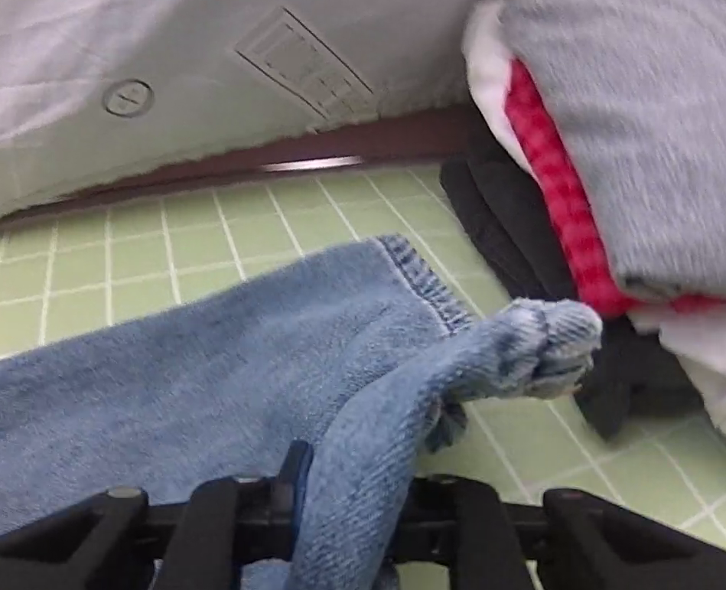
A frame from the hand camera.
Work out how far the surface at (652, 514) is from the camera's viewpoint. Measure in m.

About 0.208 m

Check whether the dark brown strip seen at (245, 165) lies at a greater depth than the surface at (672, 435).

Yep

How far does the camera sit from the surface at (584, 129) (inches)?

About 9.4 in

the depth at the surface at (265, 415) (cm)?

About 20.1 cm

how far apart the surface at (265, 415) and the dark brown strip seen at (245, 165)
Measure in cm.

About 25.4 cm

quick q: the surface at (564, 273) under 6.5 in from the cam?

Nope

